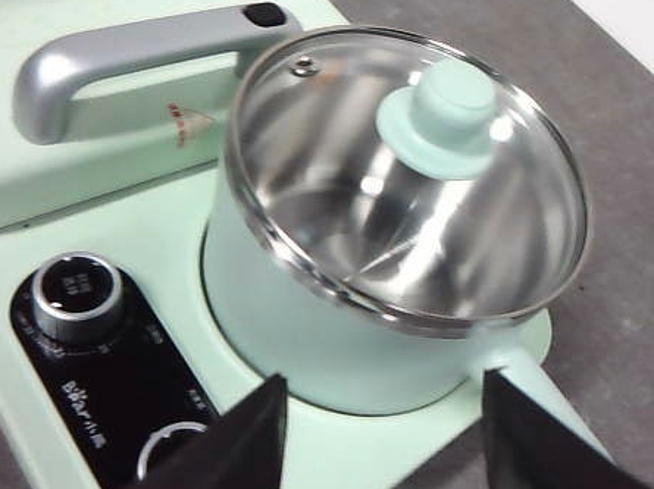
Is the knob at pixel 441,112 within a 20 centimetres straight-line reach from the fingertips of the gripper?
yes
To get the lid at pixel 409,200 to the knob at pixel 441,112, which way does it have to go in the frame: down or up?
up
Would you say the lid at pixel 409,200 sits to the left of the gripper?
no
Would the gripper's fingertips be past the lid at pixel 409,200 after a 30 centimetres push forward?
yes
